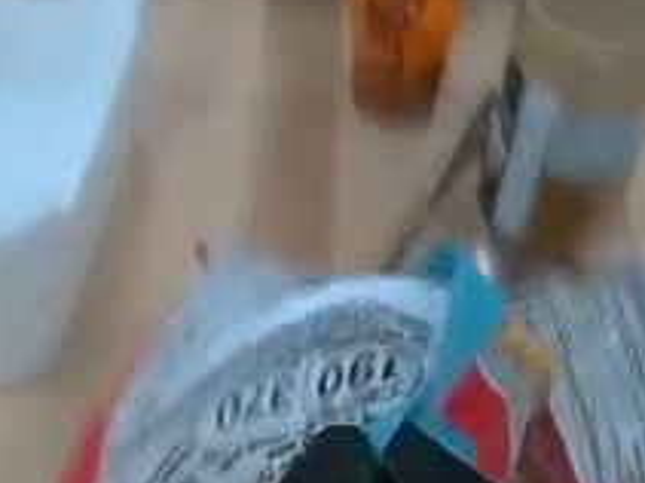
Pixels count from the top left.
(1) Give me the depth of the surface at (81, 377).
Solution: Its depth is about 36.3 cm.
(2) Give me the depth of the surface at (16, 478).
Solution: Its depth is about 32.9 cm.
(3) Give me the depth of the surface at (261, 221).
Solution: Its depth is about 43.0 cm.
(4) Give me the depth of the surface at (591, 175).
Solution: Its depth is about 38.0 cm.
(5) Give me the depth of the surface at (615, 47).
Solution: Its depth is about 34.2 cm.
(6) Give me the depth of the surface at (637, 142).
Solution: Its depth is about 37.6 cm.
